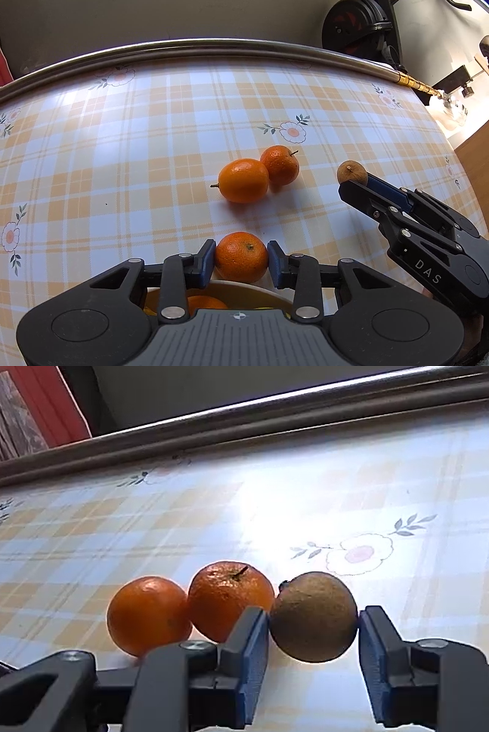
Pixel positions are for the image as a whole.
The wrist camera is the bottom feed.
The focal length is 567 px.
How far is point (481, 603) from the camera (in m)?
0.20
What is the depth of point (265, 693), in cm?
19.4
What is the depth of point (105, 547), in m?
0.34
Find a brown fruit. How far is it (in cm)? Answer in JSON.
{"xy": [313, 615], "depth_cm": 14.1}
